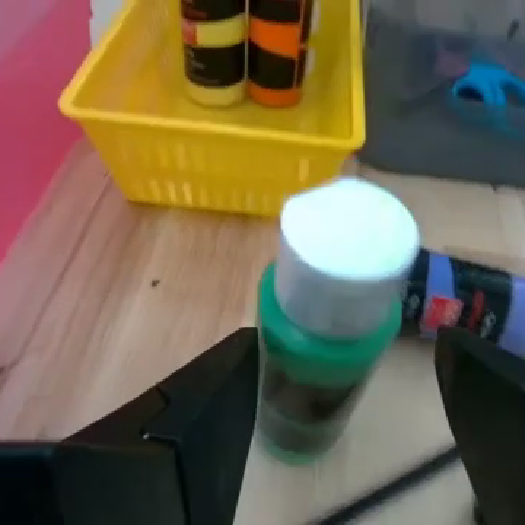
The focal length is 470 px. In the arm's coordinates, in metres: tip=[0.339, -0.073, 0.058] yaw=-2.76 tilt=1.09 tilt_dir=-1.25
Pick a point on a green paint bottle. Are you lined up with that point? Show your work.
Green paint bottle: pixel (327, 328)
Going straight down, the gripper lands at: (355, 349)
Gap right in the picture ≈ -0.008 m
Gap up in the picture ≈ -0.004 m
Picture right, in the arm's axes = (cos(yaw), sin(yaw)) = (cos(-2.76), sin(-2.76)) = (-0.928, -0.372)
Picture up, in the arm's axes = (-sin(yaw), cos(yaw)) = (0.372, -0.928)
Move = gap right · picture right + gap up · picture up = -0.008 · (-0.928, -0.372) + (-0.004) · (0.372, -0.928) = (0.006, 0.007) m
Goal = tip + move = (0.339, -0.073) + (0.006, 0.007) = (0.345, -0.066) m
Distance to move = √(0.006² + 0.007²) = 0.009 m
Lined up (within 0.02 m)? 0.009 < 0.02, so yes
